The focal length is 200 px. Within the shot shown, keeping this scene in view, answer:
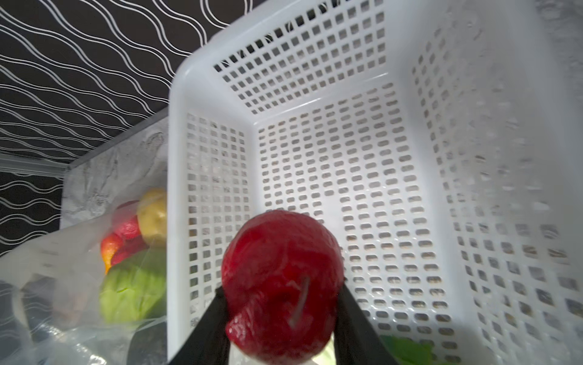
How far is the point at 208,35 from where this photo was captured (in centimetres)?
30.5

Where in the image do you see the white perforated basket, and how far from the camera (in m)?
(173, 158), 0.203 m

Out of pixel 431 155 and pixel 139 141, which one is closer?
pixel 431 155

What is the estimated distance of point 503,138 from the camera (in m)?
0.113

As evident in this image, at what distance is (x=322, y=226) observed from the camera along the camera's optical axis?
9.1cm

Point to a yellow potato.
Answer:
(152, 214)

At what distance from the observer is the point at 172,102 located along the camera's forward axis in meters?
0.216

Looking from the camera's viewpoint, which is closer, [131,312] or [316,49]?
[316,49]

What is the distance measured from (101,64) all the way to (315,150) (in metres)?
0.365

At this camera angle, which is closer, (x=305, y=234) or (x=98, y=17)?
(x=305, y=234)

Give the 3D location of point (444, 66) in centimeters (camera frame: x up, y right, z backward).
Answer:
(7.7, 12.1, -15.1)

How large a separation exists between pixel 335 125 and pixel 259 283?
200mm

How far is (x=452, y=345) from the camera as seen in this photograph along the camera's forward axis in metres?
0.170

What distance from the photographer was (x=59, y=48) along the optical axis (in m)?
0.293

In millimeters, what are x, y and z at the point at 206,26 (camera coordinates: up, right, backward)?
(201, -107, -291)

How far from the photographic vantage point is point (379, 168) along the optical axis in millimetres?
211

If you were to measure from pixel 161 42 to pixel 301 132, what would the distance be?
0.250 meters

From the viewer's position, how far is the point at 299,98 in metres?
0.250

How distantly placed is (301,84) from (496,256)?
8.40 inches
